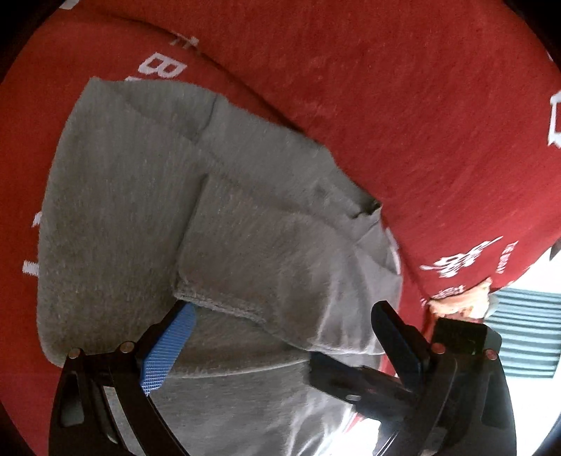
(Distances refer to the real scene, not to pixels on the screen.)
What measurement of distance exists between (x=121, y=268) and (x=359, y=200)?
27.4 cm

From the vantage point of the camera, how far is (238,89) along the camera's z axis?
0.527 ft

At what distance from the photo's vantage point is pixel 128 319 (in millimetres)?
95

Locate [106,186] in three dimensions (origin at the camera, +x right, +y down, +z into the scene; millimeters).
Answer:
(-97, -29, 89)

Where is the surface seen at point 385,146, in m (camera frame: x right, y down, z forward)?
(0.122, -0.107, 0.217)

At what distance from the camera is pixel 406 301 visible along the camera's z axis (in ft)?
1.524

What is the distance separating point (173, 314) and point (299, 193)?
0.486ft

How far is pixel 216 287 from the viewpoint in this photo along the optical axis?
0.136 m

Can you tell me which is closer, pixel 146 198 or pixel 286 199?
pixel 146 198

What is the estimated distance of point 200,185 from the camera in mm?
131

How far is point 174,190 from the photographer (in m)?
0.118

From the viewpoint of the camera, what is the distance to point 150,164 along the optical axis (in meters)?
0.106

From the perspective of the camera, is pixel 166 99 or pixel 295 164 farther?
pixel 295 164

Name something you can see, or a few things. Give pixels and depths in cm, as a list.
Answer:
- grey garment [116,218]: 9.4 cm
- stitched hem [223,306]: 13.7 cm

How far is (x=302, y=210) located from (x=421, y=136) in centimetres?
15.6

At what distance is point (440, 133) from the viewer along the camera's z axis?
161 mm

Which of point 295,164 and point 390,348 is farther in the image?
point 295,164

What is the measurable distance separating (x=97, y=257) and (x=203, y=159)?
9.1cm
